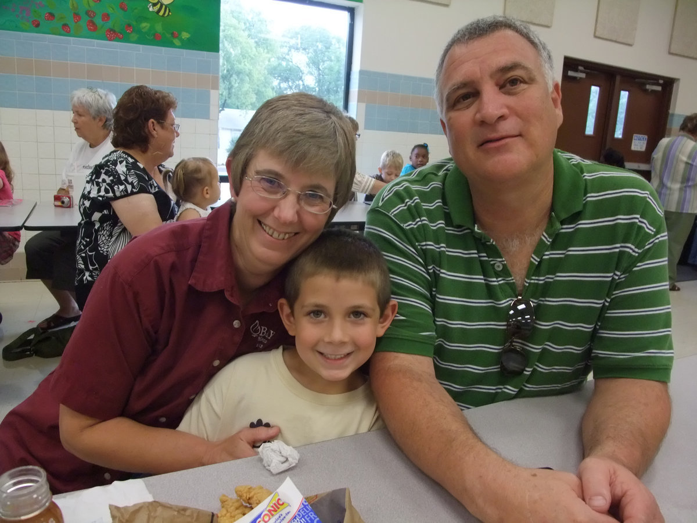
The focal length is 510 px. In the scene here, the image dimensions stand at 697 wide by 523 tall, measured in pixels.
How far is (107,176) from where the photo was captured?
7.98 ft

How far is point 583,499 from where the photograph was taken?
0.81 m

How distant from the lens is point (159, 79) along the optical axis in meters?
4.63

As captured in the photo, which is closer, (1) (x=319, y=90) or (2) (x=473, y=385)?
(2) (x=473, y=385)

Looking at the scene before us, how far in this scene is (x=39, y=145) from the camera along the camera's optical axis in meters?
4.43

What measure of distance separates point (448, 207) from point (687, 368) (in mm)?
889

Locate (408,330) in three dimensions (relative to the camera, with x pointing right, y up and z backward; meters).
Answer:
(0.14, -0.16, -1.18)

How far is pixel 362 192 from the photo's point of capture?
182 inches

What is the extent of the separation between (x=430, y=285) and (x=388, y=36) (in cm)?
482

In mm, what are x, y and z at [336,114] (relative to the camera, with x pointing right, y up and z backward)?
(-29, 342, -1184)

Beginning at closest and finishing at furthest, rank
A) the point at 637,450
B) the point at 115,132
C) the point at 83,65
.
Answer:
1. the point at 637,450
2. the point at 115,132
3. the point at 83,65

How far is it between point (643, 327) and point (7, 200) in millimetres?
3726

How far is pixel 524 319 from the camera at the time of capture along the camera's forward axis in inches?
49.2

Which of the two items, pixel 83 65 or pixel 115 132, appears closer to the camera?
pixel 115 132

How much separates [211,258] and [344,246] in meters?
0.31

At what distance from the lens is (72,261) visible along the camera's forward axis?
10.2 feet

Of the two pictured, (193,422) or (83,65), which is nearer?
(193,422)

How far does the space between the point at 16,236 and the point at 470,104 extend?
3341 mm

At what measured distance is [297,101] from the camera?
45.3 inches

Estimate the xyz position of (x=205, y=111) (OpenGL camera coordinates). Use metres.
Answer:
(-1.37, 1.44, -4.86)

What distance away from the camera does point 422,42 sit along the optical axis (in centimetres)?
556

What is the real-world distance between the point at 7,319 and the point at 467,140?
3.86 metres

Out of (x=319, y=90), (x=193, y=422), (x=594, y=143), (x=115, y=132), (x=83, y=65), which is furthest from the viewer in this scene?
(x=594, y=143)
